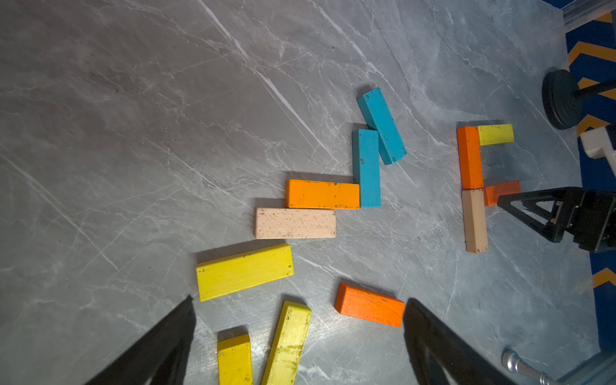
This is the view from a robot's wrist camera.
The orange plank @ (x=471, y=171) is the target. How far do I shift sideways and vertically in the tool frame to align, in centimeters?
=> Right 25.7 cm, down 3.6 cm.
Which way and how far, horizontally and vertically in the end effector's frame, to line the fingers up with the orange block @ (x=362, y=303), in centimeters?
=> Right 7.0 cm, down 13.1 cm.
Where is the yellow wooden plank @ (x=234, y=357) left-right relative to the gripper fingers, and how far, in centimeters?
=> Left 6.1 cm.
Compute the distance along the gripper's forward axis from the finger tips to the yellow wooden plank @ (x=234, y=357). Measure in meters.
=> Approx. 0.048 m.
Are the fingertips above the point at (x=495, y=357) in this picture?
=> Yes.
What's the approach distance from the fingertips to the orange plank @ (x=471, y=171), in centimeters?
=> Approx. 23.9 cm.
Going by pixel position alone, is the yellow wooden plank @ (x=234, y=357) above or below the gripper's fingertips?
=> Below.
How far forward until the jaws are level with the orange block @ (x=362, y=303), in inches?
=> Approx. 4.0 in.
